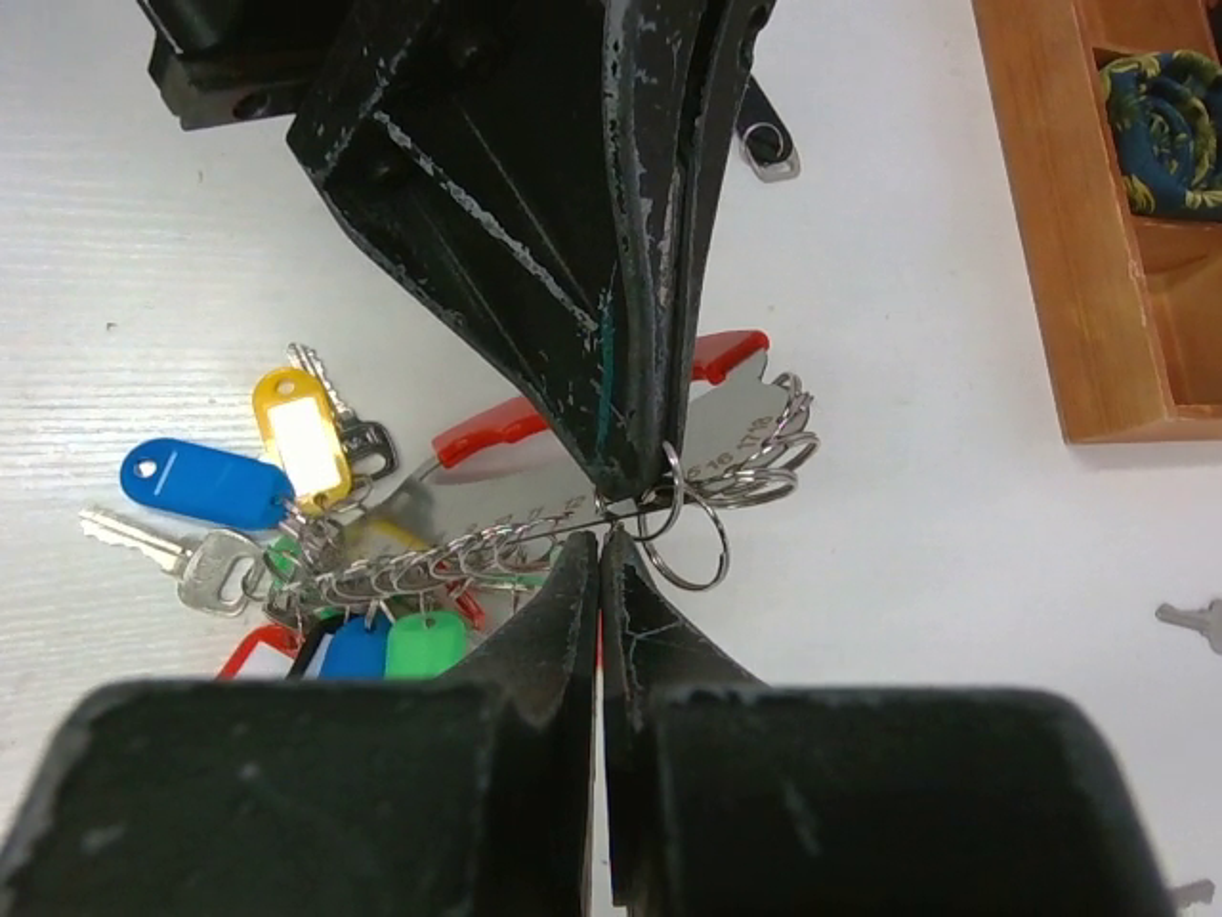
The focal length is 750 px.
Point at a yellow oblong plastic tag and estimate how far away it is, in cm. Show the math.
Location: (294, 419)
Edge pixels: (278, 369), (324, 507)
Apparent size = √((324 - 278)² + (507 - 369)²) = 145 px
Actual size ≈ 4.7 cm
Distance from the camera = focal length × actual size / apparent size = 750 × 4.7 / 145 = 24.3 cm
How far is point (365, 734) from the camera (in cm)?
3.2
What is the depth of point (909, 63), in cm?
35.5
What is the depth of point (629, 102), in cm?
9.4
